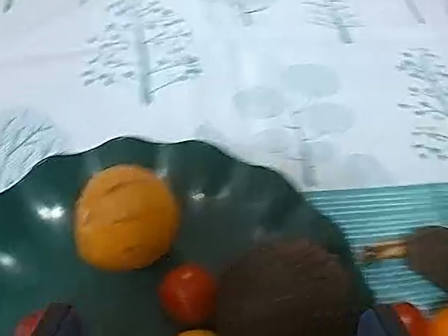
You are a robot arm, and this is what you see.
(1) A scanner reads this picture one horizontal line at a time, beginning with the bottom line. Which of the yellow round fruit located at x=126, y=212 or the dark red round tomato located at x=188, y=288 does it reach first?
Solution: the dark red round tomato
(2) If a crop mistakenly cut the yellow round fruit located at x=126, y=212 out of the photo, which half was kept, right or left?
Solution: right
